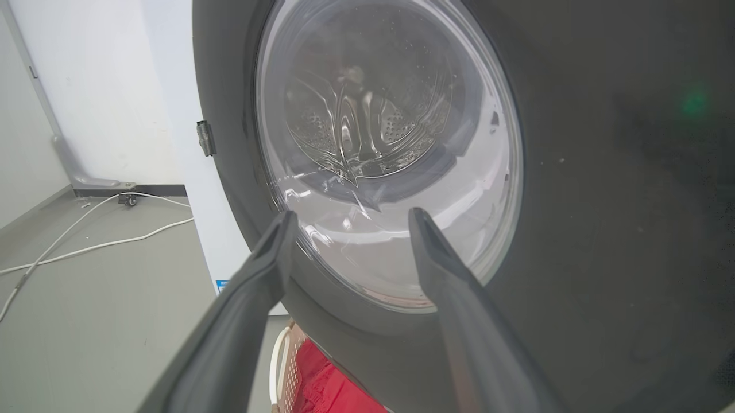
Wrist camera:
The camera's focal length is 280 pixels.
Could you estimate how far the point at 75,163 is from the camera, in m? around 0.960m
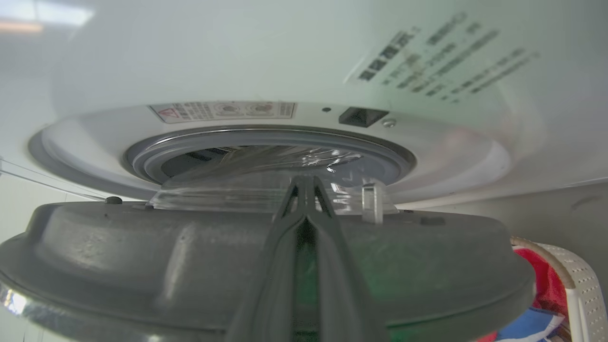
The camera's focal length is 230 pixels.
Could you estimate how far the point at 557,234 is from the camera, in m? around 0.386m
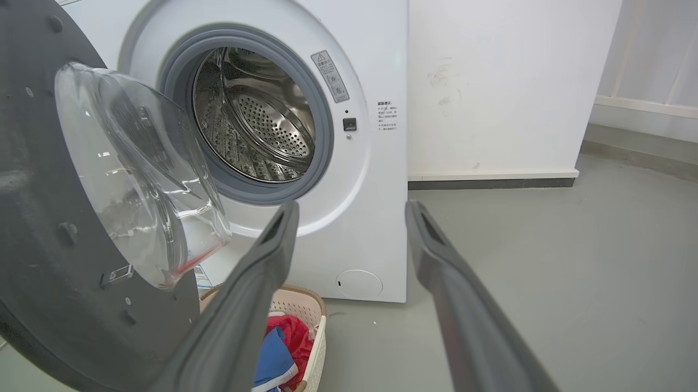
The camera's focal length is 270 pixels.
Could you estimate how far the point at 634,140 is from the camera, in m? around 1.208m
